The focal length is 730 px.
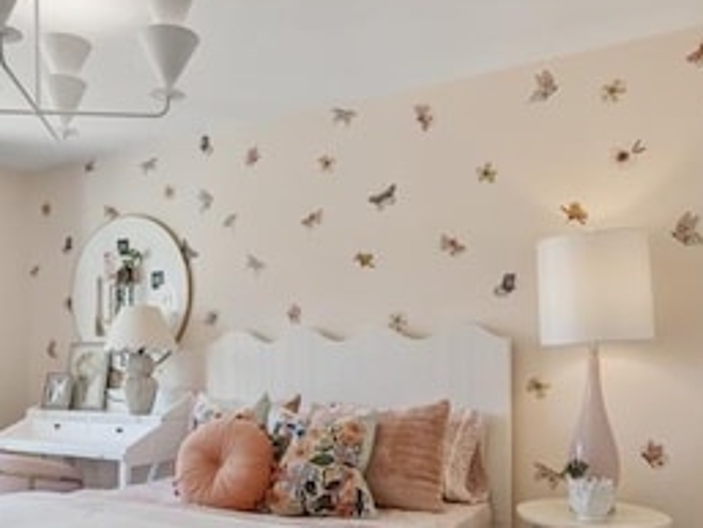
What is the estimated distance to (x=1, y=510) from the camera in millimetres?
1945

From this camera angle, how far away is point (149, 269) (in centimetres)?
395

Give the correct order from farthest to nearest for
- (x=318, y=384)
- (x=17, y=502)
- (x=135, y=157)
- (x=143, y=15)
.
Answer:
1. (x=135, y=157)
2. (x=318, y=384)
3. (x=143, y=15)
4. (x=17, y=502)

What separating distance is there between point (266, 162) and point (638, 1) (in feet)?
5.60

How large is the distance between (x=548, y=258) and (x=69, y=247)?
9.31ft

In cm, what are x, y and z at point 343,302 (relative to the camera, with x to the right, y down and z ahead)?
(-6, 20, 344)

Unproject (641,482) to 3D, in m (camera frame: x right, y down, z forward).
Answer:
(1.07, 0.84, 2.83)

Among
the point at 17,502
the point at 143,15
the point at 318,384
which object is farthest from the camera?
the point at 318,384

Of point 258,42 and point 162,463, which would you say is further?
point 162,463

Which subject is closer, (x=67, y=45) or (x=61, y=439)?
(x=67, y=45)

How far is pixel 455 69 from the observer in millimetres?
3256

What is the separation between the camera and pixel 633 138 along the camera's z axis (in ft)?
9.89

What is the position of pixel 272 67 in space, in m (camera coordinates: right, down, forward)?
(-0.35, -0.78, 3.12)

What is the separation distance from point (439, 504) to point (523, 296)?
3.14ft

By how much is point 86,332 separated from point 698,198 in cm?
310

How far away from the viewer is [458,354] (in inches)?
121

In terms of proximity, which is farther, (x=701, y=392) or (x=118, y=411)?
(x=118, y=411)

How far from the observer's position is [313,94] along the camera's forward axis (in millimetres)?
3461

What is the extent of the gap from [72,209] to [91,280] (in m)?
0.48

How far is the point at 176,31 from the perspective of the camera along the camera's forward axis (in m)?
2.11

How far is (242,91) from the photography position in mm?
3368

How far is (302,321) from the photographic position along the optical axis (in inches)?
139

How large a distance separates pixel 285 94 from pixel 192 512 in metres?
1.98
